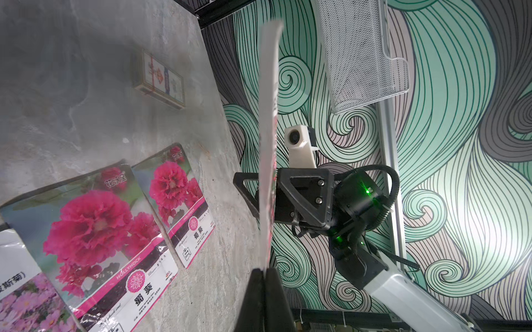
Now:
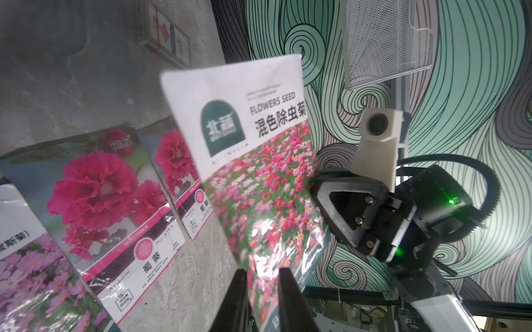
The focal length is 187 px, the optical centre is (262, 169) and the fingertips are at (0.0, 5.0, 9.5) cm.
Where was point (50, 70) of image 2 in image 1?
[53, 122]
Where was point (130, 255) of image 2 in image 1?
[122, 288]
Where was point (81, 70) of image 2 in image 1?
[81, 118]
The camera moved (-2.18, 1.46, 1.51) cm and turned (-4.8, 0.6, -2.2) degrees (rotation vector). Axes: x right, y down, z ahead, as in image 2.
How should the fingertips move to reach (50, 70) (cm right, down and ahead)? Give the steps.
Same point in image 1: (53, 122)
Lens distortion: small, but non-square pixels can throw off triangulation
Estimated depth ≈ 16.6 cm
Right of the camera ≈ -18.9 cm
Down from the camera ≈ -8.3 cm
From the fingertips = (right, down, depth) - fingertips = (-18.9, -8.3, 16.6) - (0.0, 5.0, 9.5) = (-18.9, -13.3, 7.1) cm
Between the fingers? no
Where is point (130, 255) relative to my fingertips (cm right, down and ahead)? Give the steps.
Same point in image 1: (122, 288)
Lens distortion: small
Corrected for the turn = (122, 288) rotated by (4.8, -0.6, 2.2) degrees = (122, 263)
Parallax in x = 122 - 130 = -8 px, too small to triangulate
Estimated depth ≈ 21.3 cm
Right of the camera ≈ -15.1 cm
Down from the camera ≈ 9.2 cm
From the fingertips = (right, down, depth) - fingertips = (-15.1, 9.2, 21.3) - (0.0, 5.0, 9.5) = (-15.1, 4.2, 11.8) cm
Between the fingers? no
